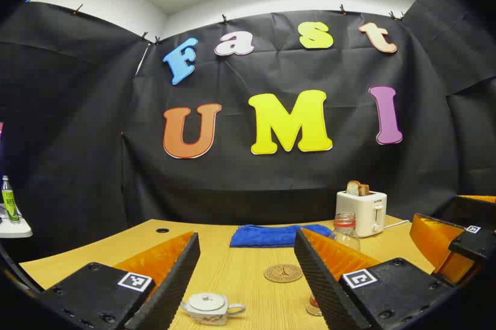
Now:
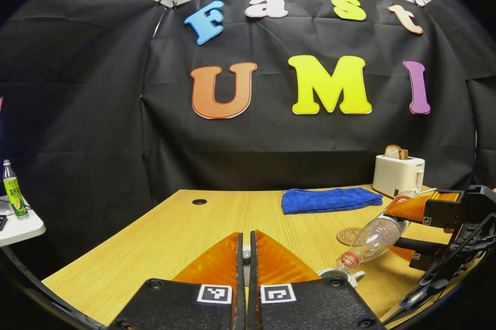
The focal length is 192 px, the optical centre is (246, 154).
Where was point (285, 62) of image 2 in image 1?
[246, 102]
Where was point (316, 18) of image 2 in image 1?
[281, 52]
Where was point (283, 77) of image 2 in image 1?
[244, 118]
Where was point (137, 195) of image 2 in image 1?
[115, 221]
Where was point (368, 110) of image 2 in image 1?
[328, 146]
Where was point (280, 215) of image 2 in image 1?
[226, 248]
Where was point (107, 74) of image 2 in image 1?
[93, 111]
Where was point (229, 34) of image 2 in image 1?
[200, 74]
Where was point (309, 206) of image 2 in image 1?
[254, 241]
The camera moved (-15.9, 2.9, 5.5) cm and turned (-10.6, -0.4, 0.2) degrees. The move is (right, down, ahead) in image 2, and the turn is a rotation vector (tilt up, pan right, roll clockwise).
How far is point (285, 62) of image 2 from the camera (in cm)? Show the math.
Match in image 1: (246, 102)
Lens distortion: too large to triangulate
Depth ≈ 71.8 cm
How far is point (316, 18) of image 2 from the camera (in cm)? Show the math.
Match in image 1: (281, 52)
Lens distortion: too large to triangulate
Depth ≈ 66.6 cm
